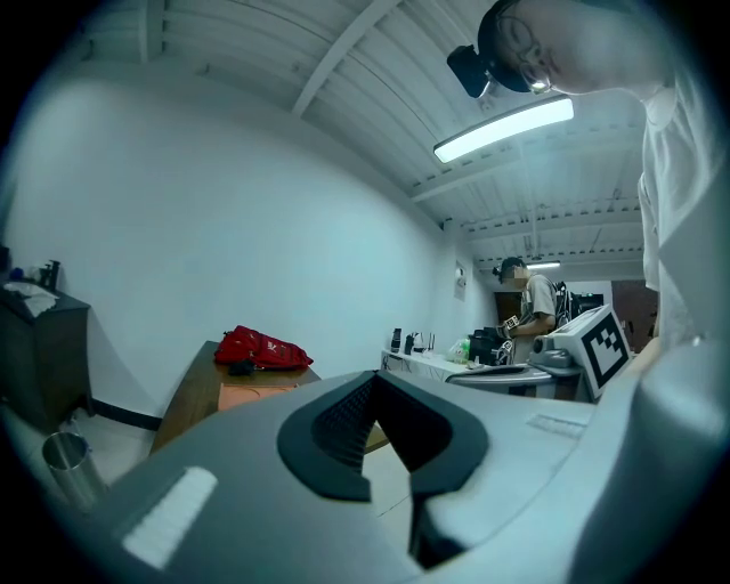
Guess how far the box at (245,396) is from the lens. 37 cm
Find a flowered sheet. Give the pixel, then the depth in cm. flowered sheet not visible
